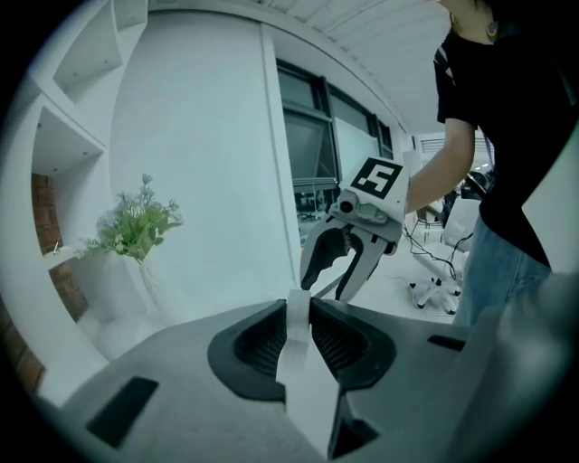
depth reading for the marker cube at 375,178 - 14.5 cm
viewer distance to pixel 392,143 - 281.5 cm
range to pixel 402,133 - 270.2 cm
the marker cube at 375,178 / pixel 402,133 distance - 472.6 cm
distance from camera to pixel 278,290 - 95.0 cm
